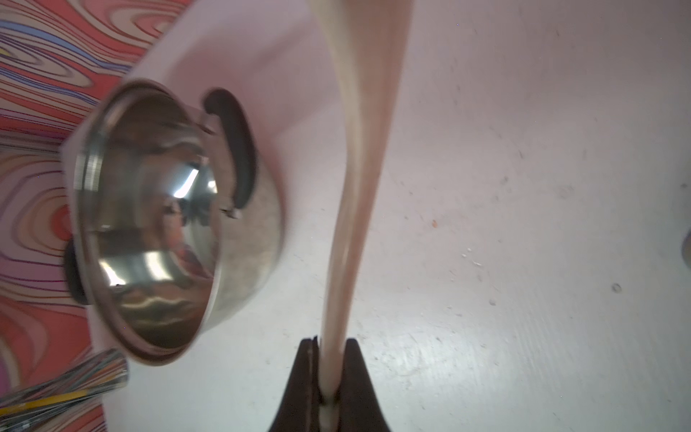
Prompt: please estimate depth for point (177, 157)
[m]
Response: The camera is 0.336m from point (177, 157).

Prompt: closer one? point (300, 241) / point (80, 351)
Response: Point (300, 241) is closer to the camera.

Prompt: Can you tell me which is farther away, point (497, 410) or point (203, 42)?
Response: Probably point (203, 42).

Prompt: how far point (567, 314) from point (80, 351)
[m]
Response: That's roughly 0.925m.

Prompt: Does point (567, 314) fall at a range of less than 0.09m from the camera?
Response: No.

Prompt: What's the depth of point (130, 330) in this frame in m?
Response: Roughly 0.275m.

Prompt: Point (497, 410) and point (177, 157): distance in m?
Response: Just about 0.449m.

